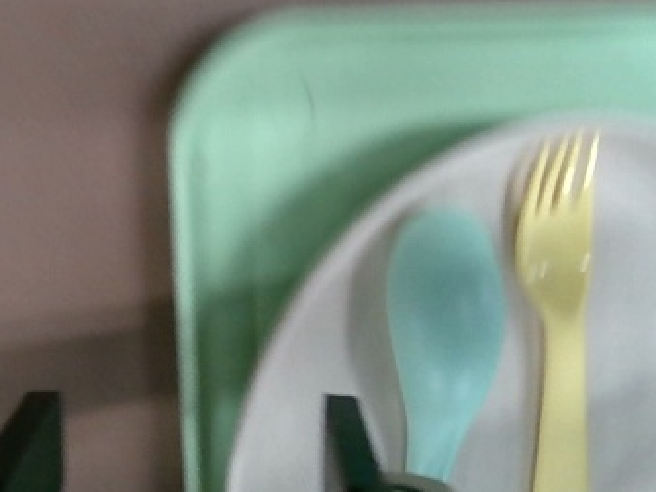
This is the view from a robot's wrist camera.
> Please estimate how far point <588, 132> lies from point <277, 489>.
a) 23 in
b) 48 in
c) 5 in
d) 11 in
c
> If I'm looking through this camera, how far away is point <647, 224>?
a) 10 in
b) 6 in
c) 4 in
a
> Which would the camera see as farther away: point <641, 93> or point <173, 310>?
a) point <641, 93>
b) point <173, 310>
a
> What's the depth to point <277, 489>?
a) 18 in
b) 13 in
c) 9 in
c
> So which is further, point <81, 275> or point <651, 432>?
a) point <651, 432>
b) point <81, 275>
a
